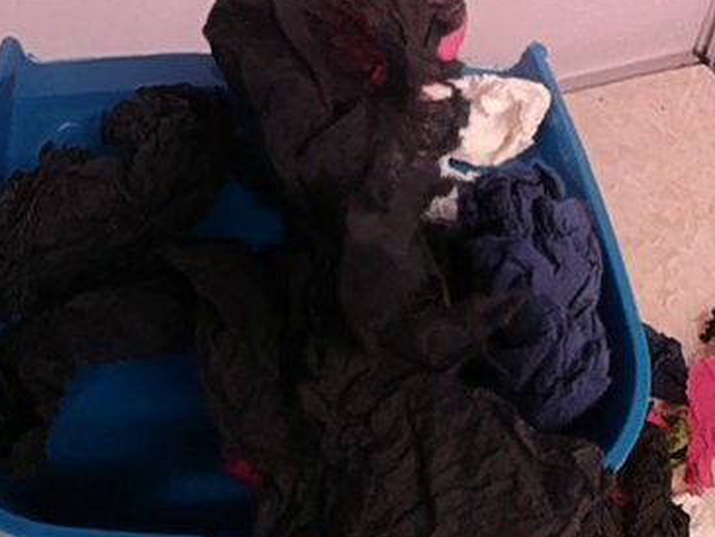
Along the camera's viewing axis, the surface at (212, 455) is 11.0 centimetres out.
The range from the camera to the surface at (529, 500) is 7.2 centimetres.
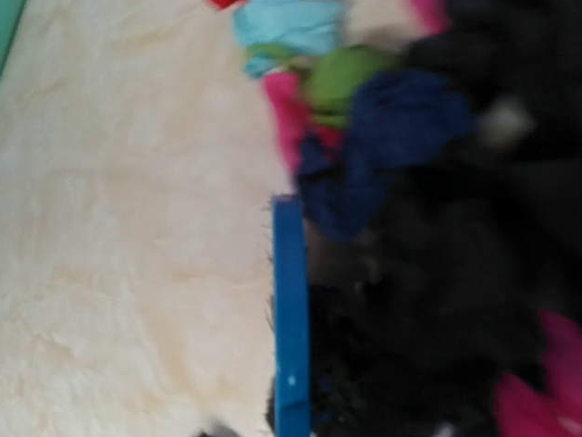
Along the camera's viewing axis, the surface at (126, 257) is 24.6 centimetres out.
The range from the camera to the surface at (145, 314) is 23.6 centimetres.
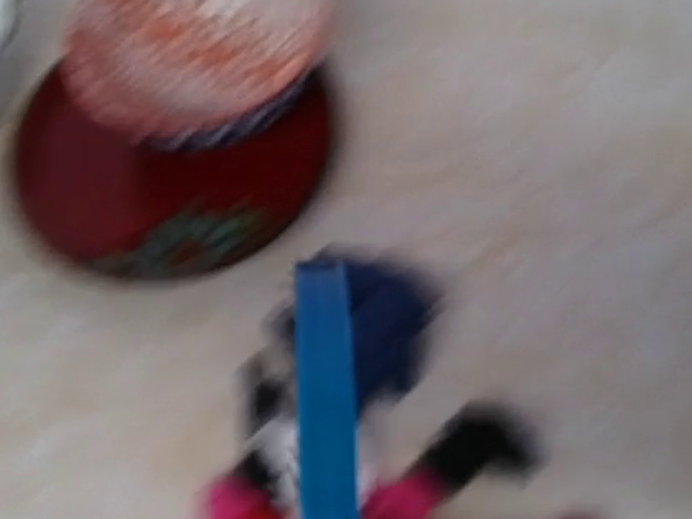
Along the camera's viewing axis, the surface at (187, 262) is 36.0 centimetres out.
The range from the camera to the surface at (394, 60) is 41.9 centimetres.
